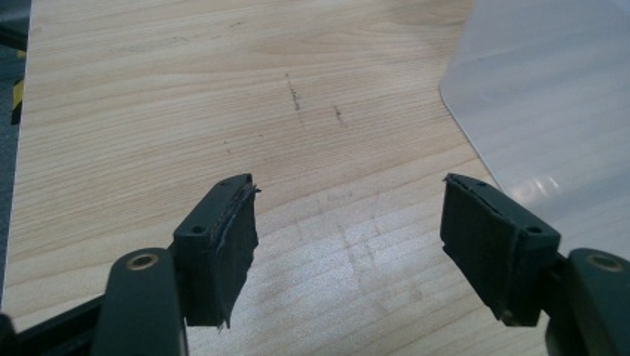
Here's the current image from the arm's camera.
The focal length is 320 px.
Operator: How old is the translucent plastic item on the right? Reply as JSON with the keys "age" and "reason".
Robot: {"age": null, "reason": "The photo can't show how old the item is."}
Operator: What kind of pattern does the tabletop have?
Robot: Wood grain
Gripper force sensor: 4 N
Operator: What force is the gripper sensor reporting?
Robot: 4 N
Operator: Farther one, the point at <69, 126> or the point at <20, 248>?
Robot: the point at <69, 126>
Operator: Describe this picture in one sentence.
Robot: Two dark gripper fingers are held open over a light wood-grain surface, with a translucent, whitish plastic item at the right.
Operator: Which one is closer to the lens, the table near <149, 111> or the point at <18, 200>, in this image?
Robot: the point at <18, 200>
